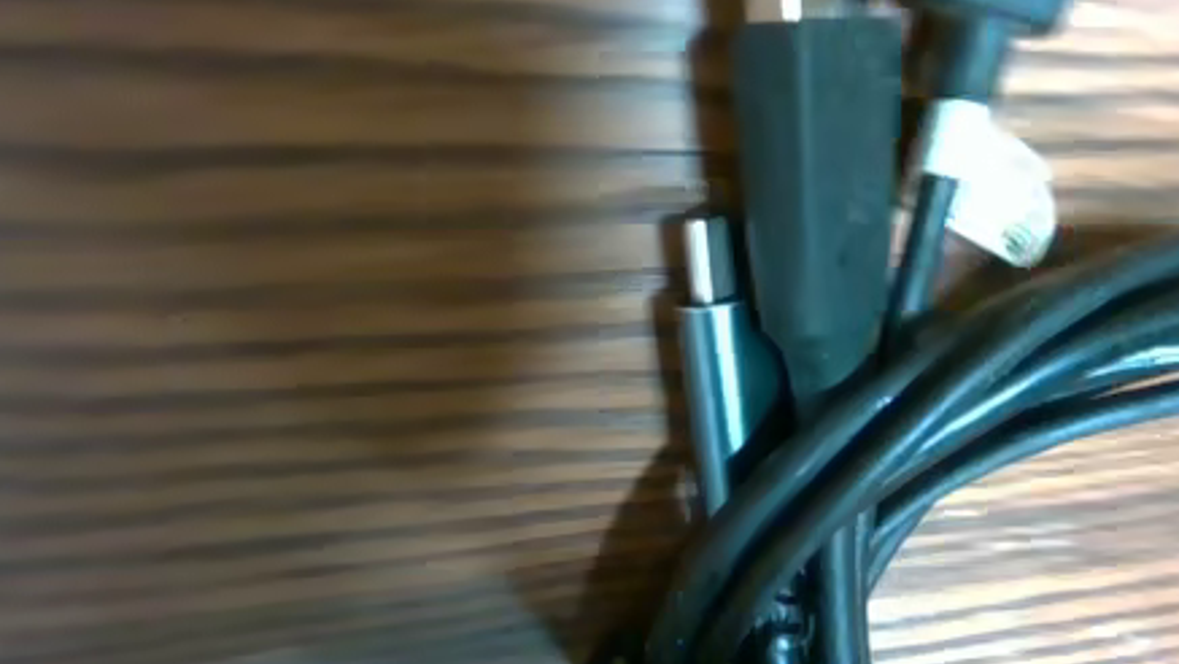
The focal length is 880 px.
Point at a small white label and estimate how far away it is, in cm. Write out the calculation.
Location: (1004, 203)
Edges: (948, 224), (1023, 143)
Apparent size = sqrt((1023 - 948)^2 + (224 - 143)^2) = 110 px
Actual size: about 1.0 cm
Depth = focal length * actual size / apparent size = 880 * 1.0 / 110 = 8.0 cm
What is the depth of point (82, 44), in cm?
6.5
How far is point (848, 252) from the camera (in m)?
0.074
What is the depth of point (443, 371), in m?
0.080
